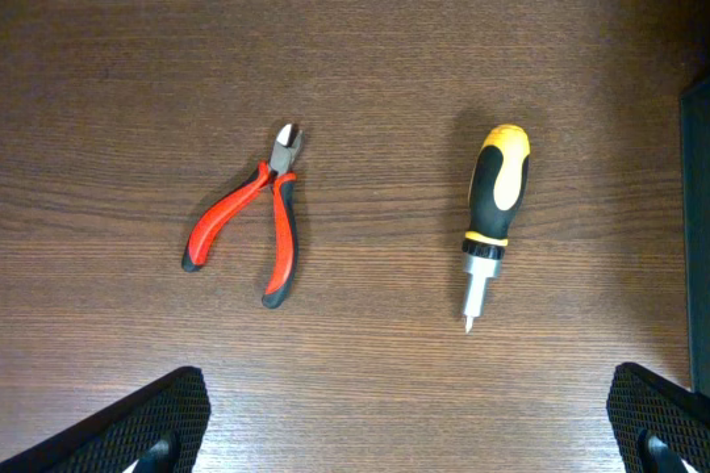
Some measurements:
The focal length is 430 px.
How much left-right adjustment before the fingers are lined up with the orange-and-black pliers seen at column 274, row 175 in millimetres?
82 millimetres left
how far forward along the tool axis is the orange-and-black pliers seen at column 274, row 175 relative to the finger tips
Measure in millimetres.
178 millimetres
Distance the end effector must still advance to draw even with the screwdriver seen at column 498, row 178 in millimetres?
149 millimetres
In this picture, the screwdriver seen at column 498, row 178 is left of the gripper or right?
right
